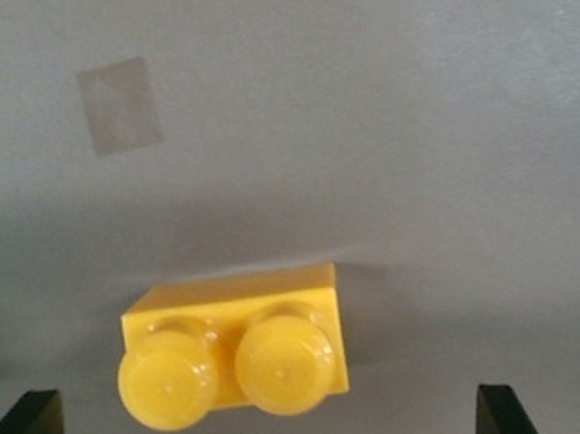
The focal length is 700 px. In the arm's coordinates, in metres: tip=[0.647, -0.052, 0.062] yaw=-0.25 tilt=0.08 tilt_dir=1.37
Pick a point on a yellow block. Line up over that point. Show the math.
Yellow block: at (238, 350)
Going straight down, the gripper lands at: (278, 374)
Error right in the picture: about -0.011 m
Error up in the picture: about 0.006 m
Picture right, in the arm's axes = (cos(yaw), sin(yaw)) = (cos(-0.25), sin(-0.25)) = (0.969, -0.247)
Picture up, in the arm's axes = (-sin(yaw), cos(yaw)) = (0.247, 0.969)
Move = error right * picture right + error up * picture up = -0.011 * (0.969, -0.247) + 0.006 * (0.247, 0.969) = (-0.009, 0.009) m
Goal = tip + move = (0.647, -0.052) + (-0.009, 0.009) = (0.638, -0.043) m
Distance to move = sqrt((-0.009)^2 + 0.009^2) = 0.013 m
Lined up already (within 0.02 m)? 0.013 < 0.02, so yes
